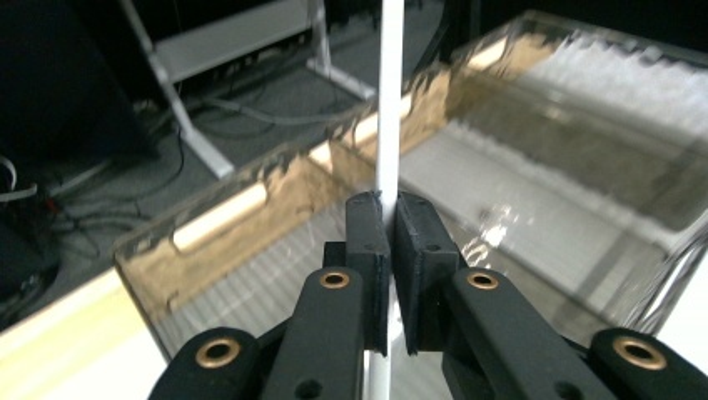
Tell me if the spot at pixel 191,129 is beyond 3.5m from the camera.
no

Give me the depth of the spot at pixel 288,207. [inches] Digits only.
13.0

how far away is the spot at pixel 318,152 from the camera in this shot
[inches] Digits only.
12.5

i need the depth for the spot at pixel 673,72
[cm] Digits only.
39.9

